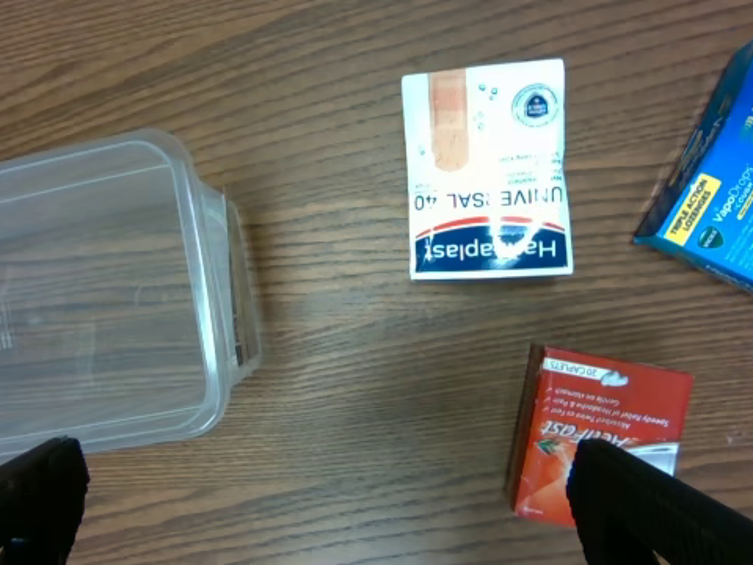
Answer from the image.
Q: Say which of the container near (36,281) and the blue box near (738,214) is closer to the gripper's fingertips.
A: the blue box
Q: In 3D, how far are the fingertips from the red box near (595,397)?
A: 8.1 inches
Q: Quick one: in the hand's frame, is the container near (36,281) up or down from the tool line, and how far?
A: 2.7 inches down
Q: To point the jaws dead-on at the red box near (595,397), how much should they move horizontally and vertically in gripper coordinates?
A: 5.3 inches right, 3.3 inches down
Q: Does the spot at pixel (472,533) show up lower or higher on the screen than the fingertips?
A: lower
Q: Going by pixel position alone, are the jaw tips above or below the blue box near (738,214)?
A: below
